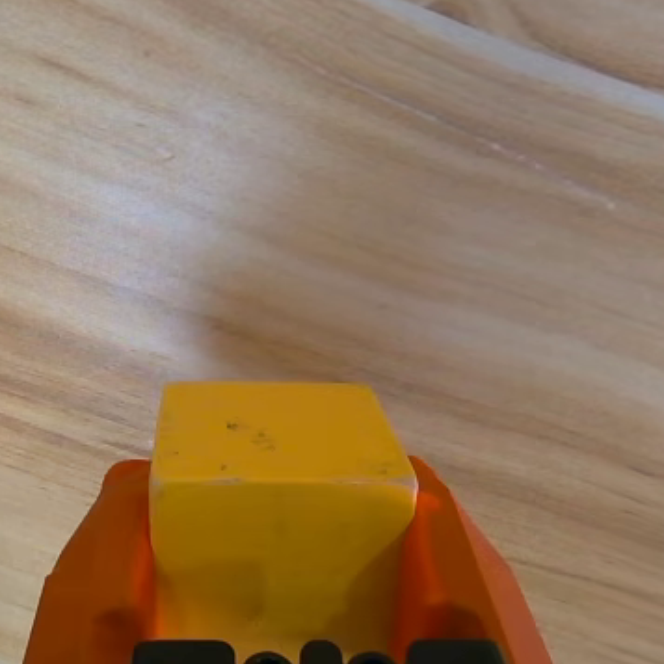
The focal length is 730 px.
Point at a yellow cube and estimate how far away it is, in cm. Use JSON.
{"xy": [281, 480], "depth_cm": 11.3}
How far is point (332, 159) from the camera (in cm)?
16.2
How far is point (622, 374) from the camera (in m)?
0.180
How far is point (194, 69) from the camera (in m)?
0.156
